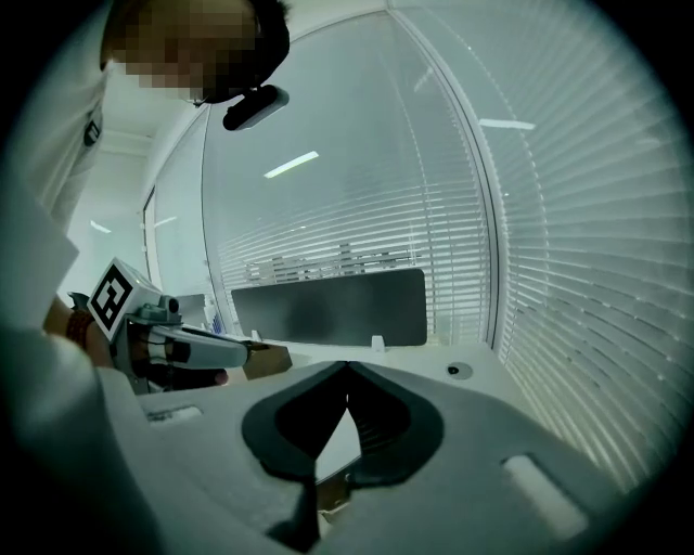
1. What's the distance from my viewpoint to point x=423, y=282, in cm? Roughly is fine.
43 centimetres.
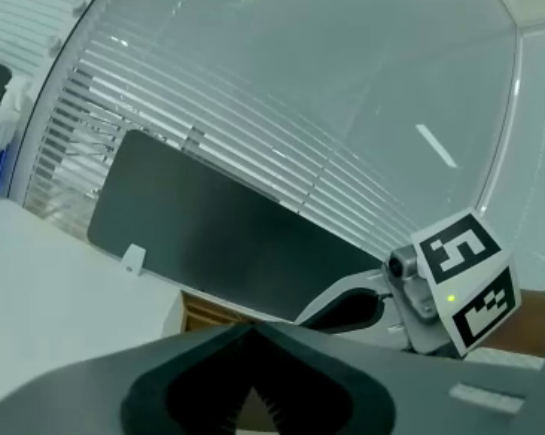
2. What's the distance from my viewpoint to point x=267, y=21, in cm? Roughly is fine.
39 centimetres.
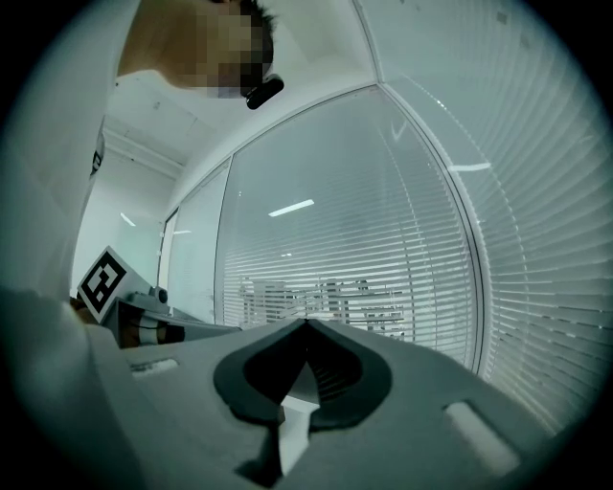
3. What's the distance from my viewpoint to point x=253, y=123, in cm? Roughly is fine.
104 centimetres.
